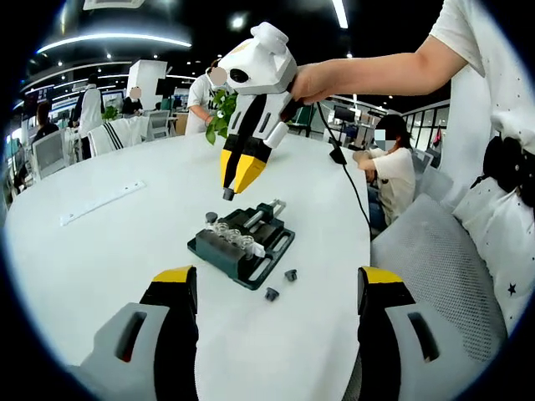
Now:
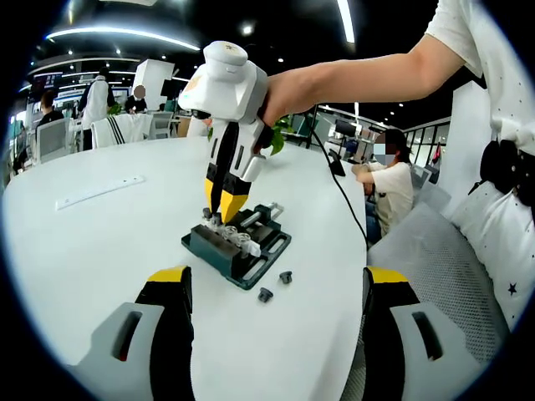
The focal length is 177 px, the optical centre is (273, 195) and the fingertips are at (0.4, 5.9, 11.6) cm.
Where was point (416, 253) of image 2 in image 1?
[418, 247]
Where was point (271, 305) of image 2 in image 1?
[277, 304]
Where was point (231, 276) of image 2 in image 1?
[238, 278]
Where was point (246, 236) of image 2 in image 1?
[249, 239]
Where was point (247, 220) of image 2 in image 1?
[250, 221]
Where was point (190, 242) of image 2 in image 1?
[195, 246]
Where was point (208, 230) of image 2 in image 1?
[212, 235]
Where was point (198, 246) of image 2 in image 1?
[204, 250]
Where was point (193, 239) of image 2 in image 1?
[198, 243]
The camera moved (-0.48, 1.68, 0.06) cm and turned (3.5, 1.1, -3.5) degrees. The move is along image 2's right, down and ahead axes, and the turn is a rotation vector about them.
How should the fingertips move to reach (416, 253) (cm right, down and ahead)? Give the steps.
Match in image 1: (418, 247)
Lens distortion: large, but it mostly cancels out here
Without the rotation = (418, 247) rotated by (-3.5, -1.1, 3.5) degrees = (412, 267)
Parallax in y = 267 − 253 = 14 px
Pixels from centre = 267 − 195 = 72 px
Depth = (focal length × move down − pixels from centre × move ahead) ÷ parallax = (177 × 1.68 − 72 × 0.06) ÷ 14 = (297.36 − 4.32) ÷ 14 = 293.04 ÷ 14 = 20.9 cm
Right of the camera ≈ 23.6 cm
Down from the camera ≈ 9.7 cm
Offset = (right, down, depth) − fingertips = (23.6, 9.7, 20.9) − (0.4, 5.9, 11.6) = (23.2, 3.8, 9.3) cm
Between the fingers? no
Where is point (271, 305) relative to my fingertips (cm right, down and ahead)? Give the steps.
Match in image 1: (277, 304)
Lens distortion: too large to triangulate
Depth by eye ≈ 19.3 cm
Right of the camera ≈ -0.2 cm
Down from the camera ≈ 13.9 cm
Offset = (right, down, depth) − fingertips = (-0.2, 13.9, 19.3) − (0.4, 5.9, 11.6) = (-0.6, 8.0, 7.7) cm
Between the fingers? no
